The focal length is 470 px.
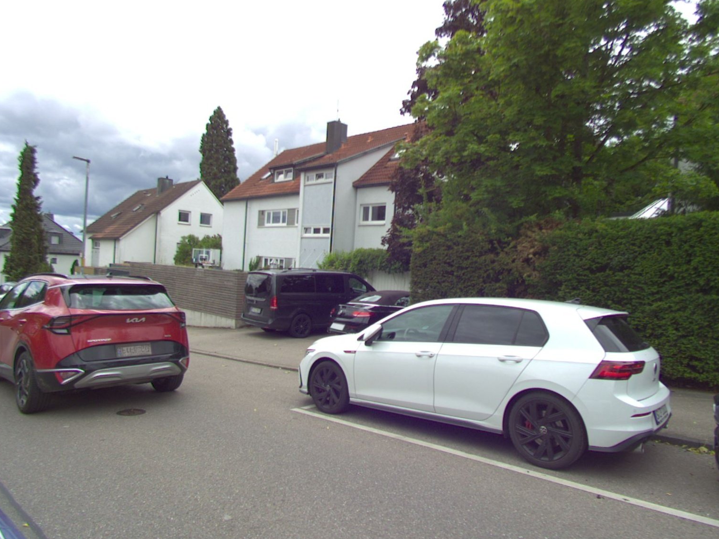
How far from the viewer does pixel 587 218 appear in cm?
795

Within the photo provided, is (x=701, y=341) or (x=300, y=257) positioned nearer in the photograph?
(x=701, y=341)

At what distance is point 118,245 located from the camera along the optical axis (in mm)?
36917

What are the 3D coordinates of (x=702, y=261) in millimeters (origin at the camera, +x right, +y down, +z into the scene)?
(4784, -113, 6601)

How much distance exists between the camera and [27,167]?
1542 inches

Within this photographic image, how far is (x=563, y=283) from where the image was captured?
27.5ft

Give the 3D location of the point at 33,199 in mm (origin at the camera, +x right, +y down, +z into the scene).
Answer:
(-27337, -5658, 39728)

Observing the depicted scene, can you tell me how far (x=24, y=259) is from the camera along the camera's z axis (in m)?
39.1

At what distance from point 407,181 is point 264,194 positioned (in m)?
14.8

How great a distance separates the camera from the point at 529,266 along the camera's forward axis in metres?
8.62

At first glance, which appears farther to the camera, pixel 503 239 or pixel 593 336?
pixel 503 239

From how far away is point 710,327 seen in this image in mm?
6623

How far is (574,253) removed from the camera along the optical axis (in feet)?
25.6

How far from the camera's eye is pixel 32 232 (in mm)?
39557

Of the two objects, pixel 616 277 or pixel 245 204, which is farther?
pixel 245 204

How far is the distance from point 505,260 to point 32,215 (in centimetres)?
4324

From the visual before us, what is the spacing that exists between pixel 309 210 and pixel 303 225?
78 centimetres

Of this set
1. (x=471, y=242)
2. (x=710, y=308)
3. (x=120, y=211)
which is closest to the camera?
(x=710, y=308)

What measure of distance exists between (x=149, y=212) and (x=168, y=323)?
3755cm

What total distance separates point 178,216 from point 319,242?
20.5 m

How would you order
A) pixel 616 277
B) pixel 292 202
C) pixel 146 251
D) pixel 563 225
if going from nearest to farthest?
pixel 616 277 → pixel 563 225 → pixel 292 202 → pixel 146 251

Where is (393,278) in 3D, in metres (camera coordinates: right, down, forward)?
(1.24, 0.31, 17.14)

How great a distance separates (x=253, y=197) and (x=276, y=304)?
58.0 feet
